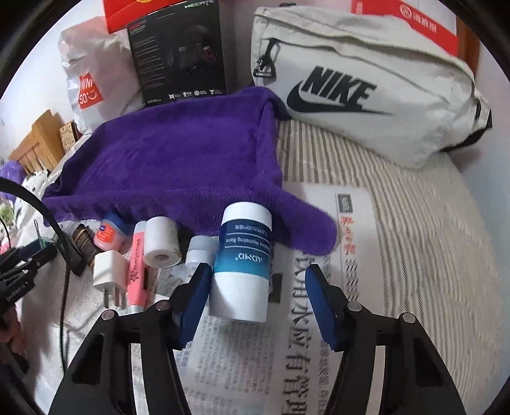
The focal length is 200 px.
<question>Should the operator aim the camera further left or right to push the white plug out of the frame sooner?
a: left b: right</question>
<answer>b</answer>
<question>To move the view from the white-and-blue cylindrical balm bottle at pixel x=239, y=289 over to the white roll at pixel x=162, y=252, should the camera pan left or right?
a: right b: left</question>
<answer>b</answer>
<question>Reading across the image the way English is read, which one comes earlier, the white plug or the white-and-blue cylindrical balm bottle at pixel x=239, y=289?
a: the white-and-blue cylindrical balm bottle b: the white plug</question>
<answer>b</answer>
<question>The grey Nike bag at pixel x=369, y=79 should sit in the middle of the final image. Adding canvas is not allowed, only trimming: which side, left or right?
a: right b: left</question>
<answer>b</answer>
